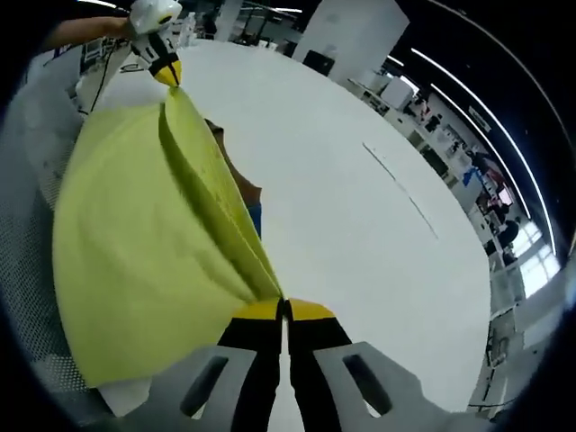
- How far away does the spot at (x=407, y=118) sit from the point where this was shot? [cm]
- 177.6 cm.
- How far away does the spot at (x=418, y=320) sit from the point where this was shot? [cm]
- 17.9 cm.
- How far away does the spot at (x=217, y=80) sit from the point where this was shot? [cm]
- 37.4 cm.
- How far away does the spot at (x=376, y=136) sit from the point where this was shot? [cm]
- 53.0 cm.
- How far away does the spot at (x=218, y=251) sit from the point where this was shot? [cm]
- 14.6 cm.
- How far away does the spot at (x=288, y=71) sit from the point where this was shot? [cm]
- 69.2 cm.
